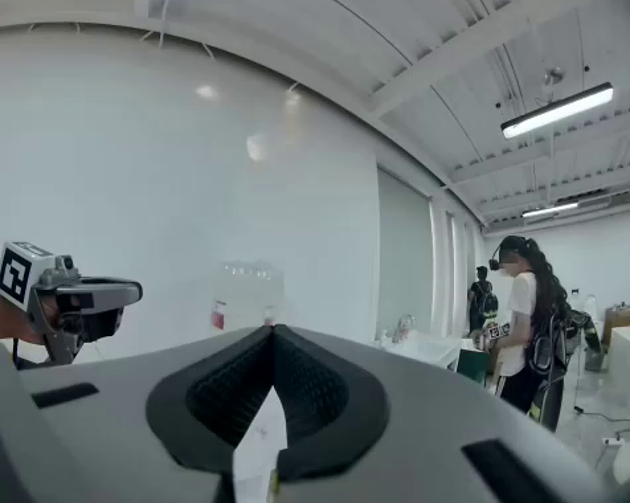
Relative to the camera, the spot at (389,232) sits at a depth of 210.6 cm.
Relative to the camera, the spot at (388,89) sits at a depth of 139.5 cm.
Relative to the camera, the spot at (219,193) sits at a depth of 92.0 cm.
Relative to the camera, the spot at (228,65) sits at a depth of 98.3 cm.
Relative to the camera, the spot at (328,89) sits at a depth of 132.0 cm.
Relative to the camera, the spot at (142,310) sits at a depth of 66.7 cm.
